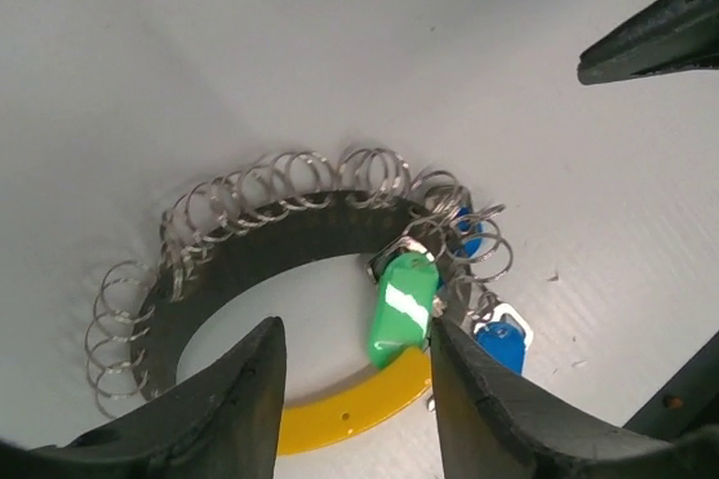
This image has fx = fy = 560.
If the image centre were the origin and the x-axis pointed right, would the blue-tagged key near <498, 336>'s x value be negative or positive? Positive
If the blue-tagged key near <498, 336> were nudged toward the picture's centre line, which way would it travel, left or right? Left
